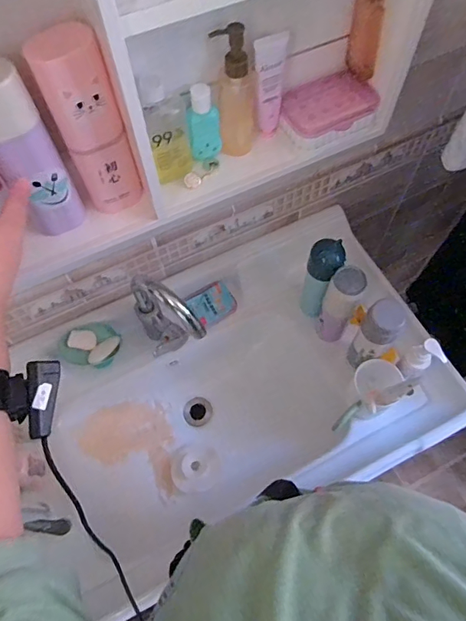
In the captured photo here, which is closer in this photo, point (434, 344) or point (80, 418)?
point (434, 344)

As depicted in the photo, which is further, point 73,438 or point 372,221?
point 372,221

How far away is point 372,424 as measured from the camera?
798mm

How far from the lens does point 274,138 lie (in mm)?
597

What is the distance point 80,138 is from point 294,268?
0.553 metres

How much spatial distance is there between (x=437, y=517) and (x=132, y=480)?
66.2cm

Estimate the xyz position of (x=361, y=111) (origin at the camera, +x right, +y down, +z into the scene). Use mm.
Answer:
(170, -263, 584)

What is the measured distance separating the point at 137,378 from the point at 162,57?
2.096ft

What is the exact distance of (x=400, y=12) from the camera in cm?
49.1

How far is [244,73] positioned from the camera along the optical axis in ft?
1.670

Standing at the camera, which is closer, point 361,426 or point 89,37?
point 89,37

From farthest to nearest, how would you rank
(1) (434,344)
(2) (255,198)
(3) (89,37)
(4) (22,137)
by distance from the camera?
(2) (255,198), (1) (434,344), (4) (22,137), (3) (89,37)

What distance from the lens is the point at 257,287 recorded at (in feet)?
2.893

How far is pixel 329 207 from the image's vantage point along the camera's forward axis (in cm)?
91.9

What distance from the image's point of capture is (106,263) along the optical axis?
0.745m

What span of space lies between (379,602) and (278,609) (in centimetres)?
6.4

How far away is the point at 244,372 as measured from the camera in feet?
2.854

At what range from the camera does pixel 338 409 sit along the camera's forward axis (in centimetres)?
81.4

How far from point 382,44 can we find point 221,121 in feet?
0.701

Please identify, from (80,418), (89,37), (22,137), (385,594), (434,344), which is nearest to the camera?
(385,594)

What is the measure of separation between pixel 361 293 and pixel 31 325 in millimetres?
573

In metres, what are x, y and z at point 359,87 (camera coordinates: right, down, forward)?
(0.167, -0.295, 0.583)

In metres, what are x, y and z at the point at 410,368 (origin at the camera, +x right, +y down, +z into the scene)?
(0.298, 0.097, 0.741)
